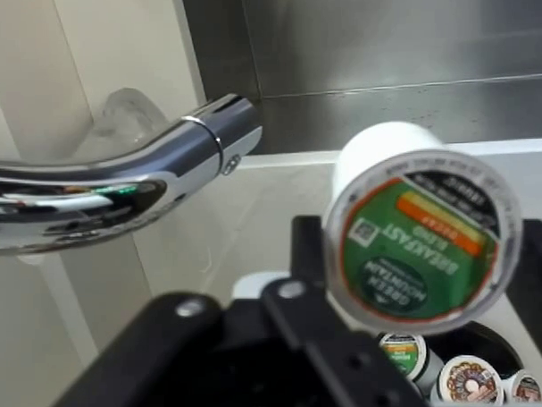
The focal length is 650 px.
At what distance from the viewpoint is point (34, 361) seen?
57.4 centimetres

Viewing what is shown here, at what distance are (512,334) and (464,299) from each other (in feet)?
1.453

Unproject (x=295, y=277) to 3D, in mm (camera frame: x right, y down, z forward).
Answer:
(5, 14, 128)

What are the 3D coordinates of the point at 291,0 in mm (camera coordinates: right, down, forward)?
(21, -202, 649)

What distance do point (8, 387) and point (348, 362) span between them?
1.699 feet

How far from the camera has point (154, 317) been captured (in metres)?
0.115

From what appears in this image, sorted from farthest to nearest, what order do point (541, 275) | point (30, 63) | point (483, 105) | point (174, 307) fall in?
point (483, 105) → point (30, 63) → point (541, 275) → point (174, 307)

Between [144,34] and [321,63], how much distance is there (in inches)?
8.13

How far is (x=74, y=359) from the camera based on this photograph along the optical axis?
0.626 m

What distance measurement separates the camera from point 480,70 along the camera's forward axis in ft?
2.077

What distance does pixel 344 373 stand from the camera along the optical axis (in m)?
0.093

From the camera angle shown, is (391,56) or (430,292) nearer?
(430,292)

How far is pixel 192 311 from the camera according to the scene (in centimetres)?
11.6

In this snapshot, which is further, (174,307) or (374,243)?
(374,243)

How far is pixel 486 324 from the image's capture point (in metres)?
0.563

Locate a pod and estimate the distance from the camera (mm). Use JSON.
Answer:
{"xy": [421, 241], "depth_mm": 154}

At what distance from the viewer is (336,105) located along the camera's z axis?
68.3 cm
